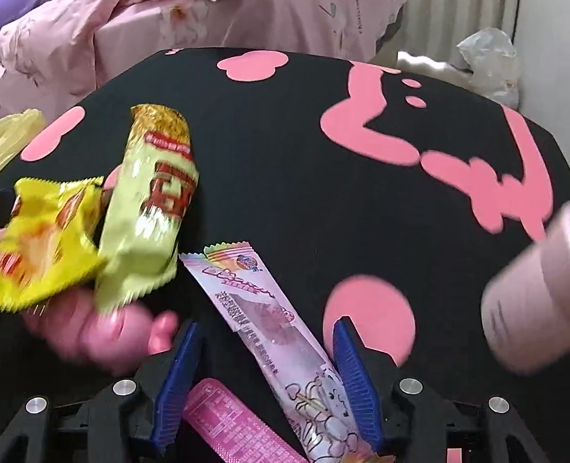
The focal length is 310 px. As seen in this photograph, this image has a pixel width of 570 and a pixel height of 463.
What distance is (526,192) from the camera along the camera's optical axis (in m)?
0.184

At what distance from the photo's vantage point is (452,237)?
0.157 metres

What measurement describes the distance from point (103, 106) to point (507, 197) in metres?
0.360

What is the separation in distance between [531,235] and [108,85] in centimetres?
42.1

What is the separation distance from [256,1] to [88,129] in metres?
0.268

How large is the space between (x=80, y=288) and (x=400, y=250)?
14.8cm

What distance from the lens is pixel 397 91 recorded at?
0.264m

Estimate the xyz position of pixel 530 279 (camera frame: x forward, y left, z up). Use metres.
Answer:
(0.097, -0.100, -0.017)

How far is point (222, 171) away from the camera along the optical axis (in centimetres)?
18.8

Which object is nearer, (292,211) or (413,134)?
(292,211)

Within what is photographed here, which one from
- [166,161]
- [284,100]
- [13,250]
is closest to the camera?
[13,250]

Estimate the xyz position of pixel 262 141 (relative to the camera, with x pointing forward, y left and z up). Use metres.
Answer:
(0.207, 0.015, 0.061)

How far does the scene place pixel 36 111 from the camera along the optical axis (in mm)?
246

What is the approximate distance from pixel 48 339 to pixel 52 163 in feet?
0.568

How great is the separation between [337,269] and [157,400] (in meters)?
0.099

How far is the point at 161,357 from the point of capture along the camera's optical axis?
89 millimetres

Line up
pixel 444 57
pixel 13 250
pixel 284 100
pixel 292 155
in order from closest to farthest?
pixel 13 250 < pixel 292 155 < pixel 284 100 < pixel 444 57

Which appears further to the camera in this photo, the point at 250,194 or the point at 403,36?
the point at 403,36

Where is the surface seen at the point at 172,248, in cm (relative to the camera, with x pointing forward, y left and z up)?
(12.2, 4.6, -0.7)

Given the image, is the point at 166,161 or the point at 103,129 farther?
the point at 103,129

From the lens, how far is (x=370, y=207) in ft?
0.556

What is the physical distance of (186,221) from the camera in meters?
0.163

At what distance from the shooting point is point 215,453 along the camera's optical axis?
0.302 feet
